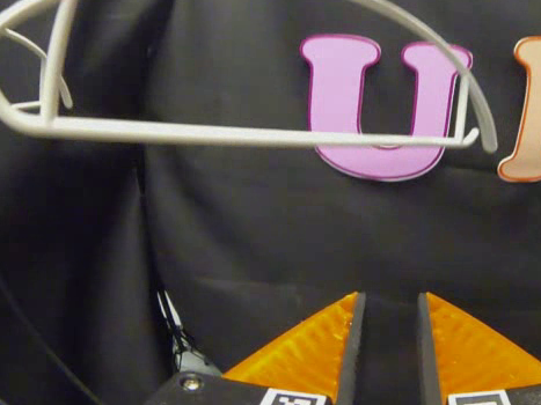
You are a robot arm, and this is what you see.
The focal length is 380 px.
1. hey which is further back, the surface at (x=455, y=189) or the surface at (x=185, y=108)
The surface at (x=185, y=108) is deeper.
2. hey which is further back, the surface at (x=329, y=380) or the surface at (x=397, y=332)
The surface at (x=397, y=332) is deeper.
3. hey which is further back, the surface at (x=184, y=88) or the surface at (x=385, y=118)
The surface at (x=184, y=88) is deeper.
4. i need the depth for the surface at (x=540, y=26)
(Unit: cm) Round it.
Close to 43 cm.
